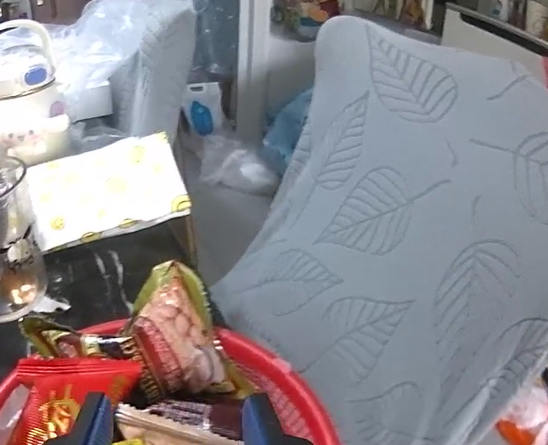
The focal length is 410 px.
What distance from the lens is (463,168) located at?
0.383 metres

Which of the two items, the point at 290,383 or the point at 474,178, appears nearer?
the point at 290,383

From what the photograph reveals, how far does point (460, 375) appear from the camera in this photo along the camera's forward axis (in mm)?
350

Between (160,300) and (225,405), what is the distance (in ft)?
0.196

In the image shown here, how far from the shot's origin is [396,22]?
6.002 ft

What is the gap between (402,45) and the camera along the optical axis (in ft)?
1.467

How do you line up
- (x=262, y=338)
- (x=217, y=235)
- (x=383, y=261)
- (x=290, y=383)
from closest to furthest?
1. (x=290, y=383)
2. (x=383, y=261)
3. (x=262, y=338)
4. (x=217, y=235)

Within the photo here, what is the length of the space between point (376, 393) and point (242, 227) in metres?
1.218

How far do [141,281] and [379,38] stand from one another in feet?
1.288

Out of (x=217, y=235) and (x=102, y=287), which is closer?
(x=102, y=287)

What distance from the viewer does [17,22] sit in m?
0.342

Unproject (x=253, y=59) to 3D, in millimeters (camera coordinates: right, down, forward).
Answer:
(-61, -767, 1811)

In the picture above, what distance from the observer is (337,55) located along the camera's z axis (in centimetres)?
47.7

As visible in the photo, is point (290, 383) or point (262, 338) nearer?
point (290, 383)

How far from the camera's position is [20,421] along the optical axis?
0.103 metres

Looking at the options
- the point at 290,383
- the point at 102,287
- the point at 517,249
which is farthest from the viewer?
the point at 517,249

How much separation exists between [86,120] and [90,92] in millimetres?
47

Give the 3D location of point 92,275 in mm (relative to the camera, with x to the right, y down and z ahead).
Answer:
(-148, 41, 309)

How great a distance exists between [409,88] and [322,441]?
38.9cm

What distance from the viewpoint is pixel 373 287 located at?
17.09 inches

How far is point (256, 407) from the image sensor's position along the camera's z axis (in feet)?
0.333

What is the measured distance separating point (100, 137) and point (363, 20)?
378 mm

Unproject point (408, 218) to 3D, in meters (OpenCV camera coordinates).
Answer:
(0.144, -0.008, 0.419)
